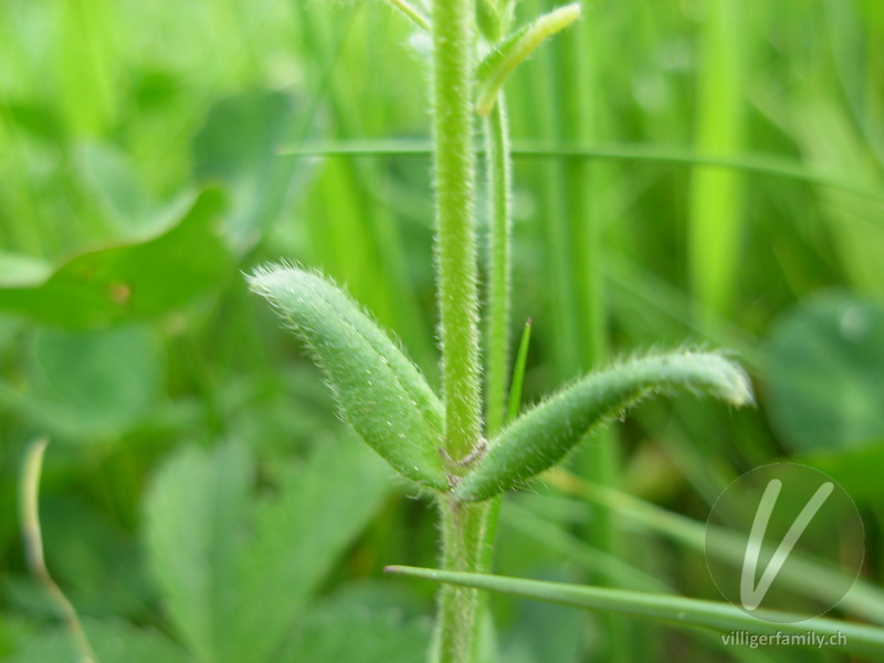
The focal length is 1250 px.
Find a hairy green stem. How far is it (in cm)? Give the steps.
Pixel: (497, 264)
Edge pixels: (491, 437), (501, 92)
Span in the image = sqrt((501 - 491)^2 + (437 - 92)^2) = 345 px
Physical span: about 1.9 cm
Distance = focal length * physical span / span in the image = 1250 * 1.9 / 345 = 6.9 cm
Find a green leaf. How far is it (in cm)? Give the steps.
Pixel: (593, 411)
Edge pixels: (454, 491), (722, 358)
Span in the image = sqrt((722 - 454)^2 + (491 - 358)^2) = 299 px
Physical span: about 1.4 cm
Distance = focal length * physical span / span in the image = 1250 * 1.4 / 299 = 5.9 cm
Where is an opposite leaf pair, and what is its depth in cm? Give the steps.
Pixel: (417, 407)
Edge pixels: (253, 287), (748, 402)
Span in the image = sqrt((748 - 253)^2 + (402 - 287)^2) = 508 px
Physical span: about 2.6 cm
Distance = focal length * physical span / span in the image = 1250 * 2.6 / 508 = 6.4 cm
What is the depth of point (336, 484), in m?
0.104
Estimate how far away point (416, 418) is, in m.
0.065
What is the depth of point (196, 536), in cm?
10.4
